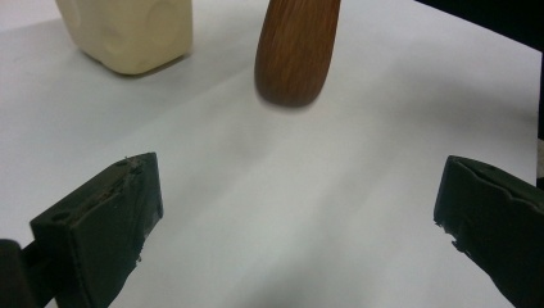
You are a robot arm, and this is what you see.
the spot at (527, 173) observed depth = 23.7 centimeters
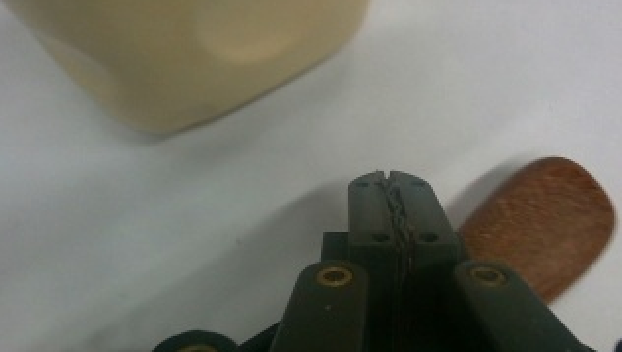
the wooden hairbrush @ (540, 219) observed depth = 8.8 centimeters
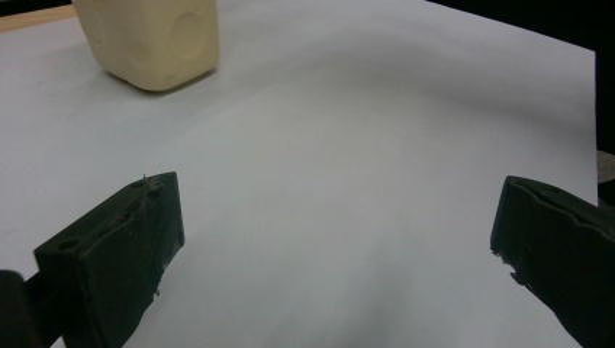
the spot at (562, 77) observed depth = 36.7 centimeters
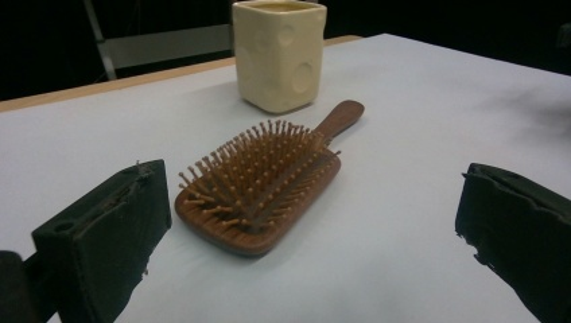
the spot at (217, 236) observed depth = 17.8 centimeters
